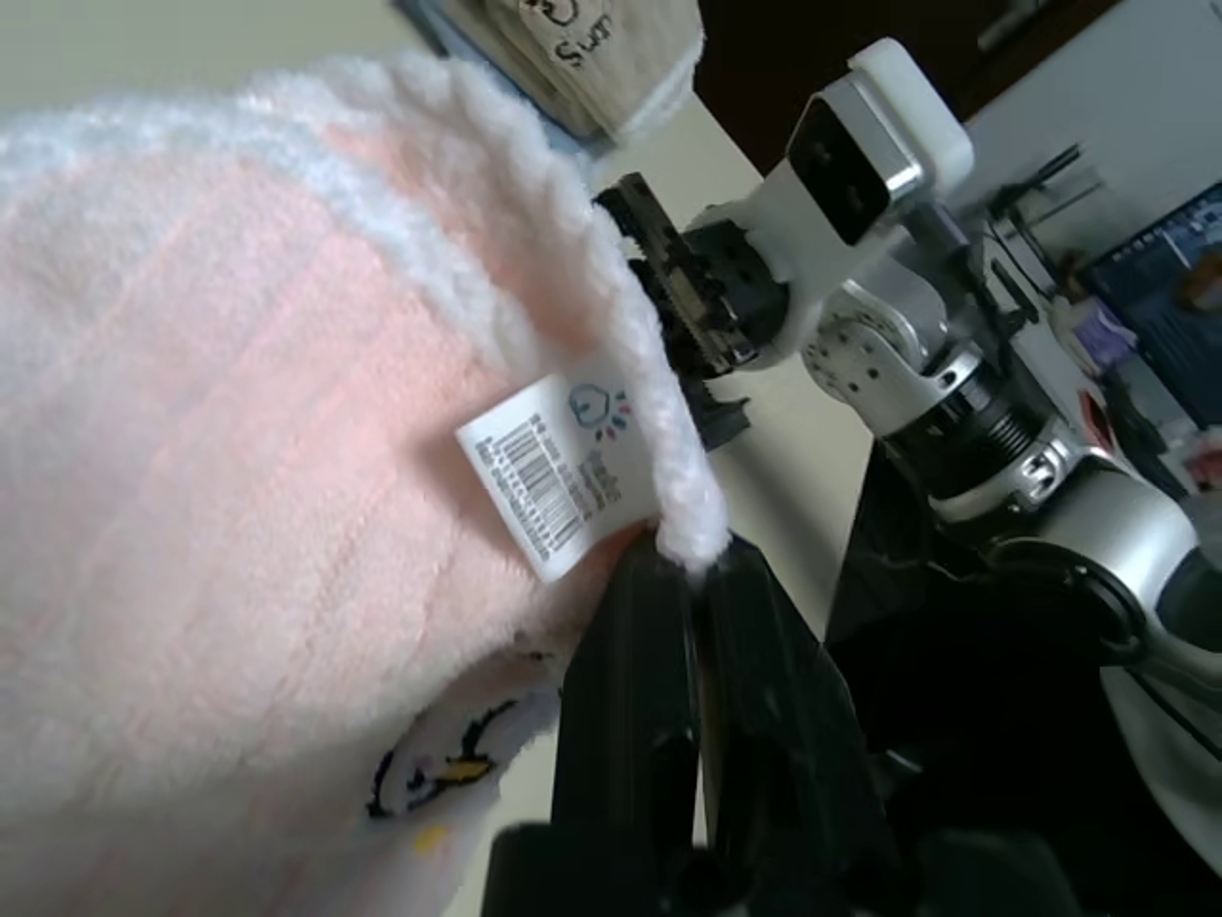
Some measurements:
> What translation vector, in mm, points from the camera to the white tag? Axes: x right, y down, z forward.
-8, -1, 120
